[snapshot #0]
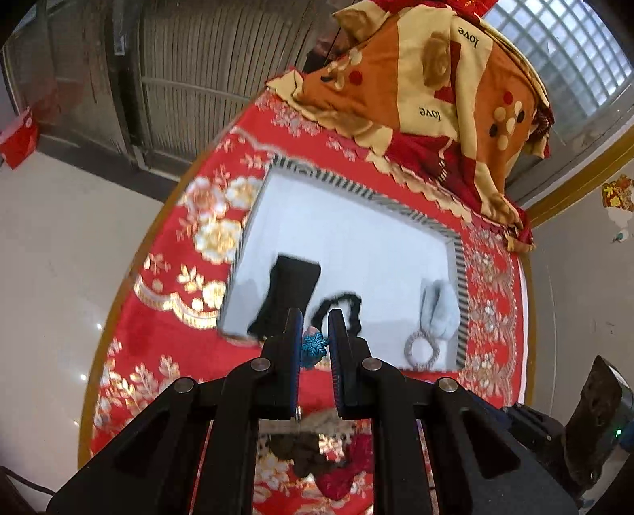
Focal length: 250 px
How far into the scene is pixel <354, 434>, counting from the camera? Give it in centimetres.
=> Close to 22.9cm.
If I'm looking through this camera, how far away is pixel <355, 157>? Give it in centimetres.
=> It's roughly 40.8cm from the lens.
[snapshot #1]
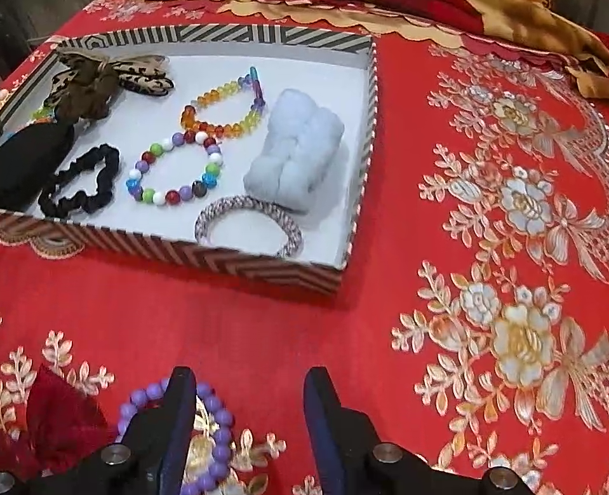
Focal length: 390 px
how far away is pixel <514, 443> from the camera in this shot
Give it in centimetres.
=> It's 17.9cm away.
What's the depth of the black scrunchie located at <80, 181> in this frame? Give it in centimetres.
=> Close to 26.3cm.
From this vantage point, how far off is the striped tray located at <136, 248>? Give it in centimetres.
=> The camera is 21.4cm from the striped tray located at <136, 248>.
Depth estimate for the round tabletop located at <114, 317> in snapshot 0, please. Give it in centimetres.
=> 19.4cm.
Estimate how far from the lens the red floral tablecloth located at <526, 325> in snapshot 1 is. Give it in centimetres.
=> 21.5cm or so.
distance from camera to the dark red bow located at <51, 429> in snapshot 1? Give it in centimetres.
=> Close to 15.8cm.
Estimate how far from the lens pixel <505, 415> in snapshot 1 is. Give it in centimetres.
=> Maybe 18.8cm.
